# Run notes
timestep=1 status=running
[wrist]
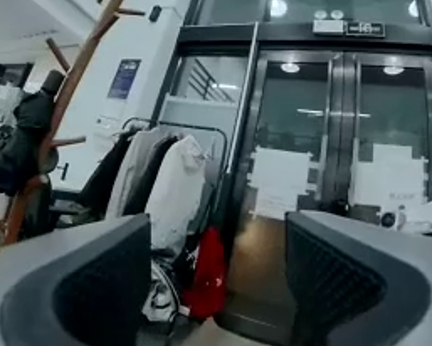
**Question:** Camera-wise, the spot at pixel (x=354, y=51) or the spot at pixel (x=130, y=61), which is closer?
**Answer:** the spot at pixel (x=354, y=51)

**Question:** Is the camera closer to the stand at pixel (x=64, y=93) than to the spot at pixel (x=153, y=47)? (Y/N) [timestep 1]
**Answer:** Y

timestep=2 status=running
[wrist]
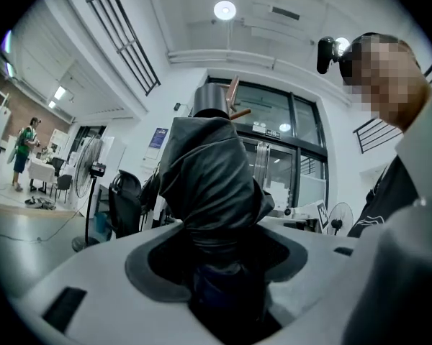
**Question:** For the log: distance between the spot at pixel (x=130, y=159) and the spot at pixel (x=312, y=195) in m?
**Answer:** 3.81 meters

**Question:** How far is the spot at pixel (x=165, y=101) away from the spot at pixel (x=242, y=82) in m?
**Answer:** 2.25 meters

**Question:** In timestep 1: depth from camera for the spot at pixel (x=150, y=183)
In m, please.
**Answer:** 1.70 meters

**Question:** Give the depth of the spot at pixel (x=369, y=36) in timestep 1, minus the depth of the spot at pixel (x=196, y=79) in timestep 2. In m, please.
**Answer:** -0.55 meters

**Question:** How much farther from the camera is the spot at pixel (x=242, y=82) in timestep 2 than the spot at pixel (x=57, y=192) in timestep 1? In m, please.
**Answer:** 0.67 meters

